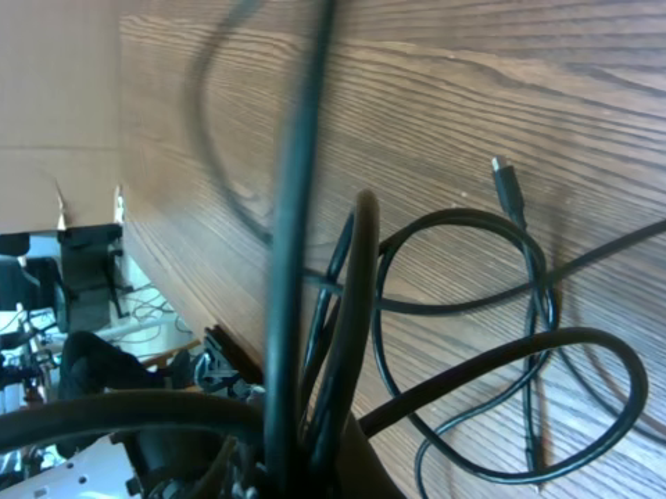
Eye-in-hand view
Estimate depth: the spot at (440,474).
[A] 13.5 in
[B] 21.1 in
A
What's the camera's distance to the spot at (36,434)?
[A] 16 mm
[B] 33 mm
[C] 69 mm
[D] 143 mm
C
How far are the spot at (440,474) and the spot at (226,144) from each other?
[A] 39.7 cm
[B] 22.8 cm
A
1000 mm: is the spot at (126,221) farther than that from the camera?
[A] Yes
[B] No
B
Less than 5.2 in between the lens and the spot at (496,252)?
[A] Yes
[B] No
B
